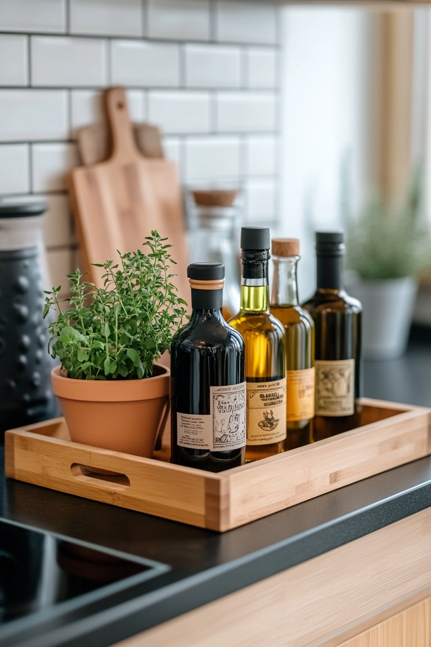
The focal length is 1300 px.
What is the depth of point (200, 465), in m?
1.30
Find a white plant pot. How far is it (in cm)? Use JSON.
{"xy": [385, 315], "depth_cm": 218.6}
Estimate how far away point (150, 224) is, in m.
1.89
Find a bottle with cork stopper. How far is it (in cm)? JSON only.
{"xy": [293, 341], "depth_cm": 143.0}
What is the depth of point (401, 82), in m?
2.42
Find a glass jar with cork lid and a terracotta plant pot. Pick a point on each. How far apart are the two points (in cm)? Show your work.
Glass jar with cork lid: pixel (216, 237), depth ≈ 188.2 cm
Terracotta plant pot: pixel (114, 411), depth ≈ 134.3 cm
Gap across the image ≈ 24.0 cm
Depth gap = 188.2 - 134.3 = 53.9 cm
Total distance = √(gap across the image² + depth gap²) = √(24.0² + 53.9²) = 59.0 cm
